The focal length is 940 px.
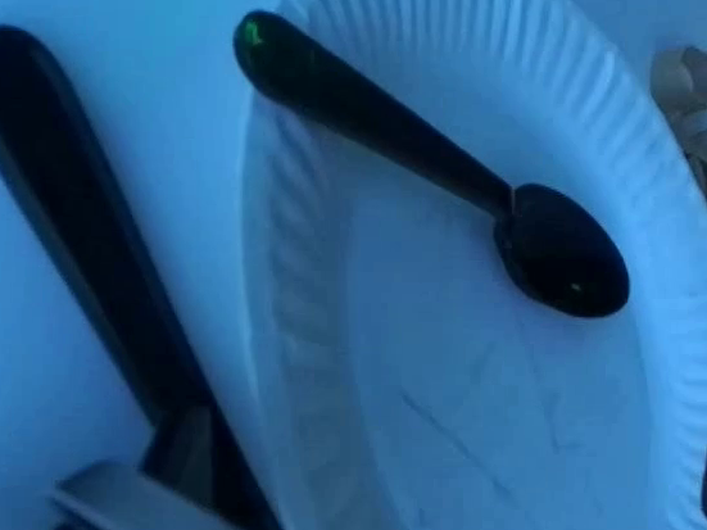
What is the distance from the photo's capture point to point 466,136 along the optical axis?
0.251m

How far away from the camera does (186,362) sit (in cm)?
15.8

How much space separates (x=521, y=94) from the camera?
0.274 metres

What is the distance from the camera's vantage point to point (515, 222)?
0.249m

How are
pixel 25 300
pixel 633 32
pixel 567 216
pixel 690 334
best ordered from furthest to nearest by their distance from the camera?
pixel 633 32 > pixel 690 334 > pixel 567 216 > pixel 25 300

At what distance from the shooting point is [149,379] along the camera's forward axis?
15.2 centimetres

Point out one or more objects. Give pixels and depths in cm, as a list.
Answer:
- black spoon (560,250): 26.0 cm
- black utensil (80,217): 14.9 cm

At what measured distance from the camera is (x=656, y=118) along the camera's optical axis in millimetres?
293

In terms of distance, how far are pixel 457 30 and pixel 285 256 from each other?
0.099 m

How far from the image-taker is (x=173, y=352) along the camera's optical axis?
15.7 cm

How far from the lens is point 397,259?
0.709ft

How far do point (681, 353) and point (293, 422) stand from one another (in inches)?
6.79

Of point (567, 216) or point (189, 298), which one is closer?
point (189, 298)

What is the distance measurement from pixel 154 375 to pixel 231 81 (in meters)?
0.066

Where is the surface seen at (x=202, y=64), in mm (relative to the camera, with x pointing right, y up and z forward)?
(-30, 39, 182)

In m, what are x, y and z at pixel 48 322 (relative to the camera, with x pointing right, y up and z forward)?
(-0.048, -0.009, 0.143)

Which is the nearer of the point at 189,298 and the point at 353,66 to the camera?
the point at 189,298

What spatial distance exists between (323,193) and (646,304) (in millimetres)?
144
